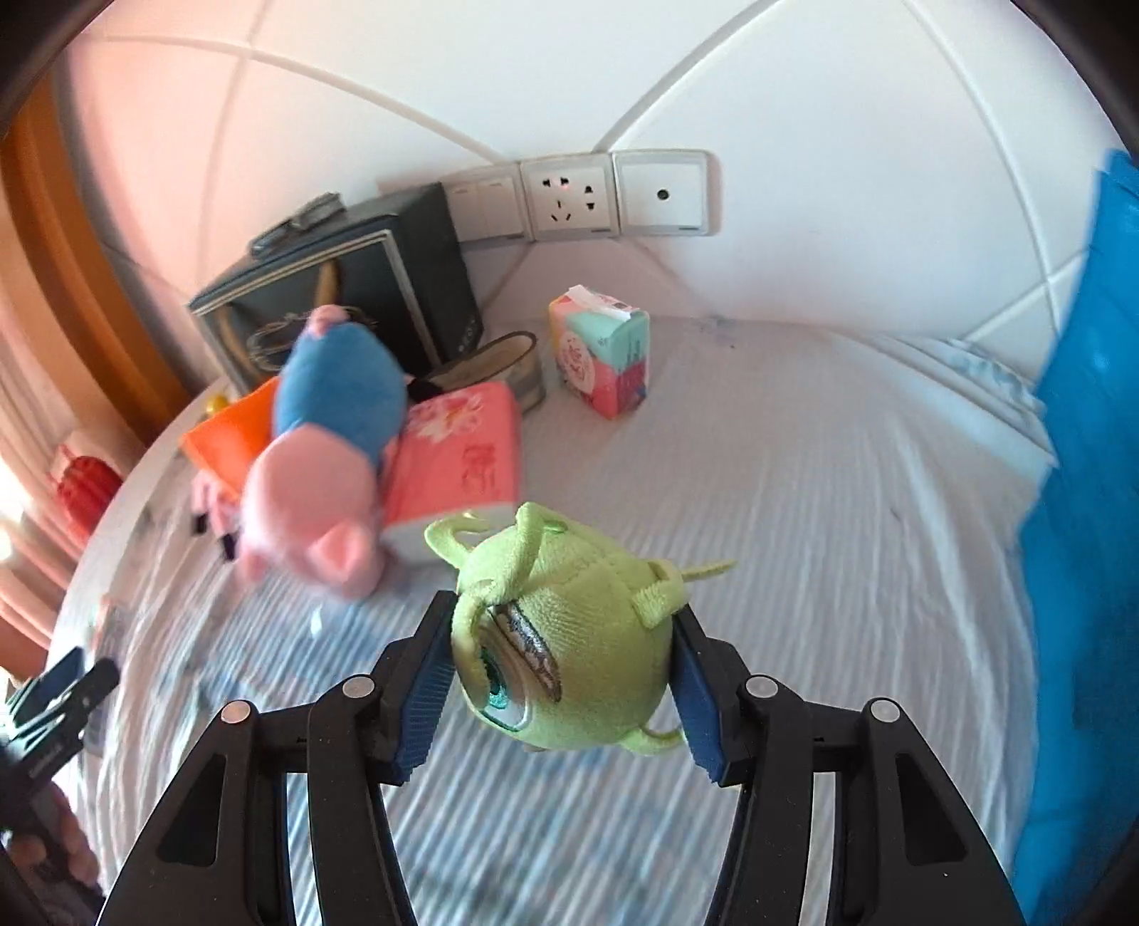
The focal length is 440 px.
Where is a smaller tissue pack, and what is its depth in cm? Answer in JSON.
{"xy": [601, 357], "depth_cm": 29.3}
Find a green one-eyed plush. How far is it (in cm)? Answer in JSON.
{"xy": [569, 656], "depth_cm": 8.7}
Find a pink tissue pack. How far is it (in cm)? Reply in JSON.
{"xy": [463, 456], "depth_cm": 26.5}
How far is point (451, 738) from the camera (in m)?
0.208
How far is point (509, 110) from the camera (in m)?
0.274
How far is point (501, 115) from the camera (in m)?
0.278
